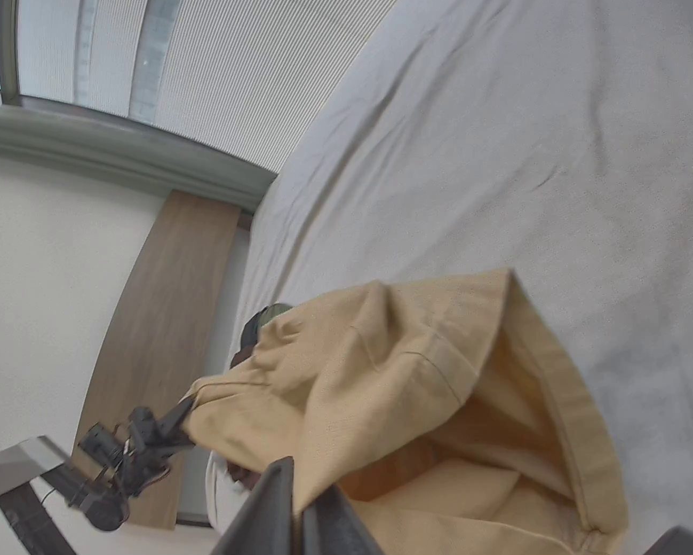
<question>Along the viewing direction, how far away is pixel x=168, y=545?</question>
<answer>558 millimetres</answer>
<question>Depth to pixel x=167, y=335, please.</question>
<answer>902 millimetres</answer>
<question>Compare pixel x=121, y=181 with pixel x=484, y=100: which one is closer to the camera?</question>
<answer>Pixel x=484, y=100</answer>
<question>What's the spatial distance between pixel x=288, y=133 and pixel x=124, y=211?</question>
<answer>898 millimetres</answer>
